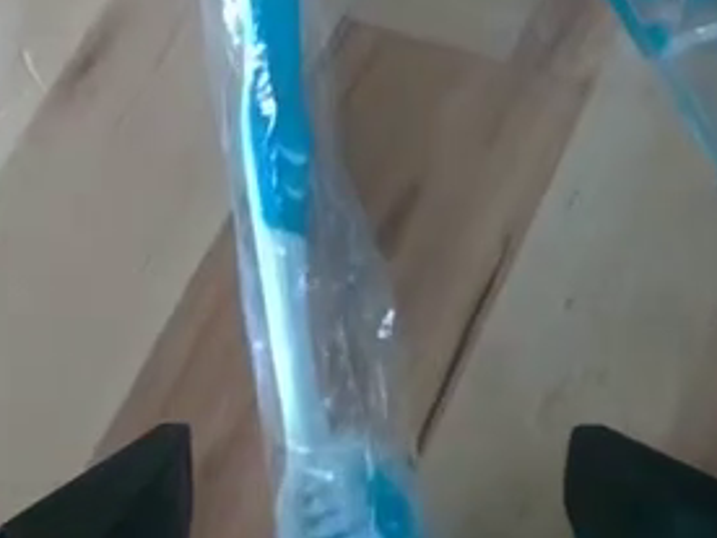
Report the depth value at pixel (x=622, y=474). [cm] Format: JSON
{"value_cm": 9.0}
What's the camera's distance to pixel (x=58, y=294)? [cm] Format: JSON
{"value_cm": 11.7}
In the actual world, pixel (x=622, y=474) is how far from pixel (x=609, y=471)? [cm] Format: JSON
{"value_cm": 0.2}
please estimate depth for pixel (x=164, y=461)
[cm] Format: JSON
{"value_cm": 9.2}
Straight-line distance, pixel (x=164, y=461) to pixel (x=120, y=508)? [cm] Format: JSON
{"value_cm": 1.4}
